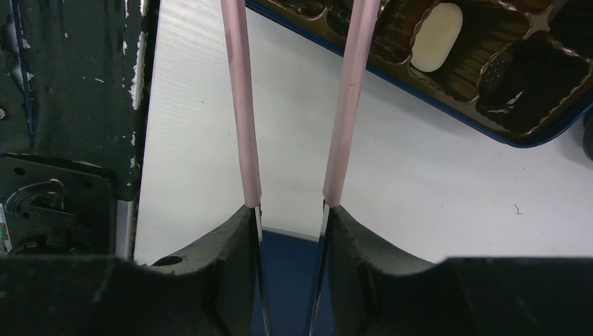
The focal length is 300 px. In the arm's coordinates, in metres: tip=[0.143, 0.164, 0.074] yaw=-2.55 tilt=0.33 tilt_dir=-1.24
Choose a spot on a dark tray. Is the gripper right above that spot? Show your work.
Dark tray: pixel (511, 83)
Where the gripper would land: (283, 138)
Gap right in the image: about 0.128 m
Gap up in the image: about 0.044 m
Image right, in the arm's axes = (cos(yaw), sin(yaw)) = (cos(-2.55), sin(-2.55)) = (-0.830, -0.558)
Image up, in the arm's axes = (-sin(yaw), cos(yaw)) = (0.558, -0.830)
Move = gap right * image right + gap up * image up = 0.128 * (-0.830, -0.558) + 0.044 * (0.558, -0.830) = (-0.082, -0.108) m
Goal = tip + move = (0.143, 0.164) + (-0.082, -0.108) = (0.061, 0.056) m
Length of the move = sqrt((-0.082)^2 + (-0.108)^2) = 0.136 m
Lined up (within 0.02 m)? 0.136 >= 0.02, so no
